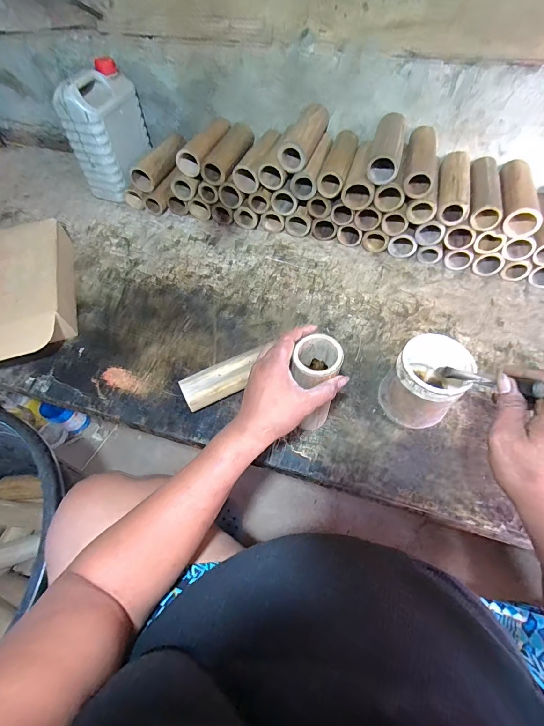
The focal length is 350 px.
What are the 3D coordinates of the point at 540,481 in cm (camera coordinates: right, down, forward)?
(22.3, 9.8, 28.6)

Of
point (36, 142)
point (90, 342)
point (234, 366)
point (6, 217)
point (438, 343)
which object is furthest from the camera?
point (36, 142)

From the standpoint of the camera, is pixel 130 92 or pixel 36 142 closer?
pixel 130 92

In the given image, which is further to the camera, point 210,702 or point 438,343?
point 438,343

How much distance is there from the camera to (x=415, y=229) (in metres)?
0.70

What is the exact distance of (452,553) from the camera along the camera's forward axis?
890 millimetres

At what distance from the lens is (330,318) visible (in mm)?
662

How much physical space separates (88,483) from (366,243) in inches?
27.27

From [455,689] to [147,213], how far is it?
93.8 centimetres

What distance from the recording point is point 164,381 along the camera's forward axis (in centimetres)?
60.5

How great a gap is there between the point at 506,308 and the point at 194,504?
2.232ft

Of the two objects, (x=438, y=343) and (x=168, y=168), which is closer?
(x=438, y=343)

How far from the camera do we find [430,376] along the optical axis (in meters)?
0.54

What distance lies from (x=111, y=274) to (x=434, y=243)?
677 mm

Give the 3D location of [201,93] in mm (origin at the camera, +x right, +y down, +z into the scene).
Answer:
(-154, -589, 755)

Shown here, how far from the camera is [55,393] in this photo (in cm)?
61.0

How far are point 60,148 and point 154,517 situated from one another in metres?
1.17

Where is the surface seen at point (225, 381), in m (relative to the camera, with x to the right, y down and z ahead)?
(-0.074, 0.029, 0.548)

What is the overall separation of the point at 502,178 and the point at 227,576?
843mm

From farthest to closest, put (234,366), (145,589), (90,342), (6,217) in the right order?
(6,217) > (90,342) > (234,366) > (145,589)

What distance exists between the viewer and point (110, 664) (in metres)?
0.28

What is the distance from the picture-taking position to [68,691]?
9.29 inches

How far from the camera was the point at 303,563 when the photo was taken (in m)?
0.35
